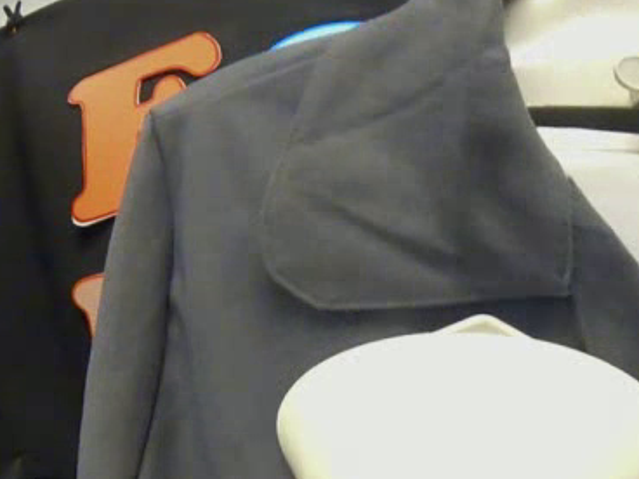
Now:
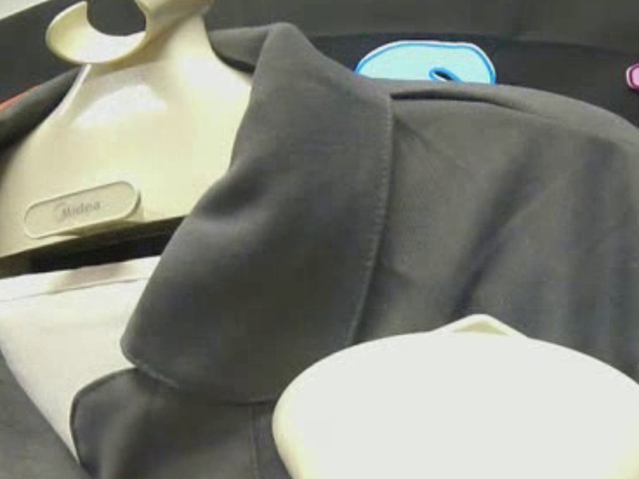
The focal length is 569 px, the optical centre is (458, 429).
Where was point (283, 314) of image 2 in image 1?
out of view
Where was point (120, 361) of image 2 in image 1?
out of view
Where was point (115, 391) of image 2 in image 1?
out of view
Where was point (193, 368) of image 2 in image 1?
out of view
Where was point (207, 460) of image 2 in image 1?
out of view
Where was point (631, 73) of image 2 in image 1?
out of view
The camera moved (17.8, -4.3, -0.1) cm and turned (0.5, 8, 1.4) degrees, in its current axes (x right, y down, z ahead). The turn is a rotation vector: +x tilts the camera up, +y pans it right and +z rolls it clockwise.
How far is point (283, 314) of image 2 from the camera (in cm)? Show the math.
In image 1: out of view, so can't triangulate
Depth by eye ≈ 15.4 cm
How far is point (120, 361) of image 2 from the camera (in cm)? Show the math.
In image 1: out of view, so can't triangulate
Depth by eye ≈ 16.1 cm
